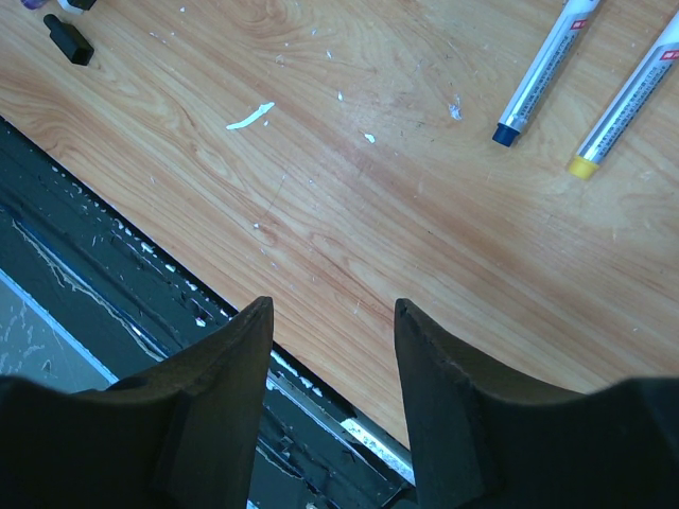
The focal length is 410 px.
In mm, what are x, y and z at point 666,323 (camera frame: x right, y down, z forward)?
(145, 32, 179)

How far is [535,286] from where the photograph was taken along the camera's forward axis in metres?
0.20

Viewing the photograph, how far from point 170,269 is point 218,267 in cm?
4.1

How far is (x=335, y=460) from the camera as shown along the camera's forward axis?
0.27 meters

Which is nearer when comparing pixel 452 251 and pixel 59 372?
pixel 452 251

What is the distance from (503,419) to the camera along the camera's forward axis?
0.05 m

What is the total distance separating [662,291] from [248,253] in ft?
0.69

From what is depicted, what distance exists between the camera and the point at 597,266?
184mm

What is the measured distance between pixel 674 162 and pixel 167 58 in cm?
26.2

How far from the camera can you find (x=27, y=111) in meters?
0.30

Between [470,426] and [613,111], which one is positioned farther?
[613,111]

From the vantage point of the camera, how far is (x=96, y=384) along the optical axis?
0.34m

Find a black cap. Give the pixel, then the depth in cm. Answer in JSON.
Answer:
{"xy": [69, 40], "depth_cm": 25.4}

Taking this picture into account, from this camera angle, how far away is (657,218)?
0.17m

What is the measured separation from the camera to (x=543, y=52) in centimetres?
16.7

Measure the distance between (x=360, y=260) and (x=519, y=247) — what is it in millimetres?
81

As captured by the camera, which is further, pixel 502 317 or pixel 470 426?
pixel 502 317

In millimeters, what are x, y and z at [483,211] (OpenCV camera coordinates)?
(70, -19, 197)
